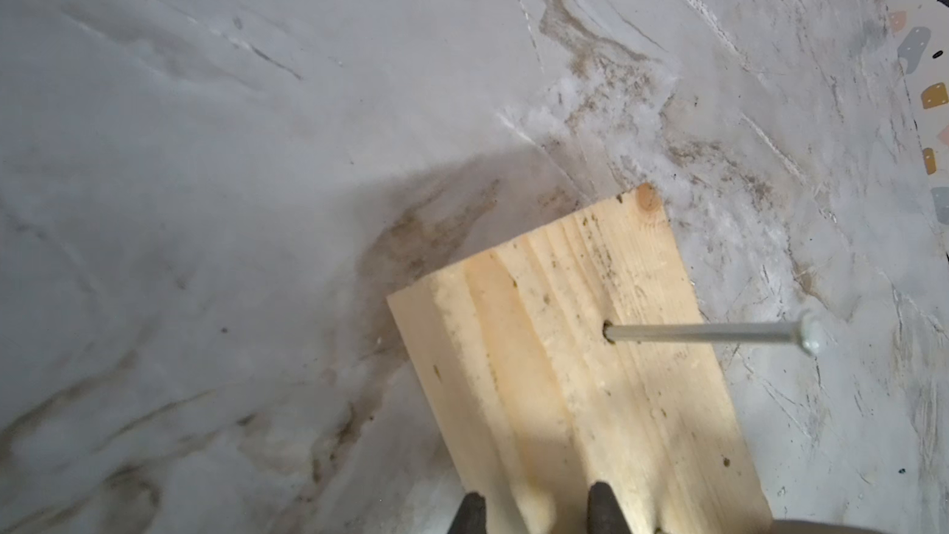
**In this wrist-cam shot, is the pale wooden plank located at [576, 380] right of the fingers? Answer yes or no.**
Yes

**Along the direction of approach, how far does the pale wooden plank located at [576, 380] lie ahead of the tips?**
0.6 inches

